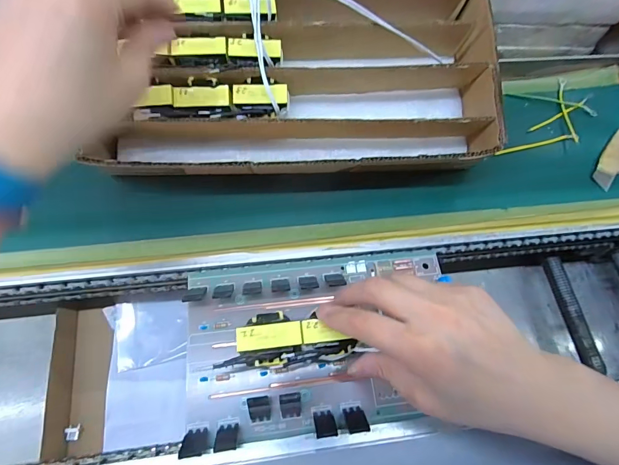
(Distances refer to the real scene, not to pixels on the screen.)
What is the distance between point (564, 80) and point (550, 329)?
0.969ft

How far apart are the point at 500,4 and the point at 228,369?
0.521 metres

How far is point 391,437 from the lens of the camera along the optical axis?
28.3 centimetres

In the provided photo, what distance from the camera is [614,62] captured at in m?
0.432

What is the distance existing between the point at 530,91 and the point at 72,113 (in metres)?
0.469

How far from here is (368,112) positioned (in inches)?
14.19

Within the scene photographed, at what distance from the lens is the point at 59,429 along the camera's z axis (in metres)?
0.354

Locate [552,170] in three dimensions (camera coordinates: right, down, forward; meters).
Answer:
(0.253, -0.065, 0.385)

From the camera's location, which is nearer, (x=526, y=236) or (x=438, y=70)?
(x=438, y=70)

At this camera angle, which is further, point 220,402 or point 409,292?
point 220,402

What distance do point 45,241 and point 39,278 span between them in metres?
0.027

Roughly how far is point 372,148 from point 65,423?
0.388 metres

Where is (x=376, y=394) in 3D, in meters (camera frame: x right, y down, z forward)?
(0.052, 0.126, 0.299)

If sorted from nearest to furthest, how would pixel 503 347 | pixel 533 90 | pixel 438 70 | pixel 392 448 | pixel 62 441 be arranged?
1. pixel 503 347
2. pixel 392 448
3. pixel 438 70
4. pixel 62 441
5. pixel 533 90

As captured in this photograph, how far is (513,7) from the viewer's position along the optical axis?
18.12 inches

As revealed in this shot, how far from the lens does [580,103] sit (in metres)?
0.424

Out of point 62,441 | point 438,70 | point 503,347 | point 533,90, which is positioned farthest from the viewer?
point 533,90

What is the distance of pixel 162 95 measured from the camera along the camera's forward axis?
0.973 feet

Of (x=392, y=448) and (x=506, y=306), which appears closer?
(x=392, y=448)

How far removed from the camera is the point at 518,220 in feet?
1.142

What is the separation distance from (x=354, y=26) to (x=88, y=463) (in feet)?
1.311

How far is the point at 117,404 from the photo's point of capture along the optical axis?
1.228ft

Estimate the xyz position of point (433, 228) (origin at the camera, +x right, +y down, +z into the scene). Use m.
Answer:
(0.113, -0.004, 0.340)
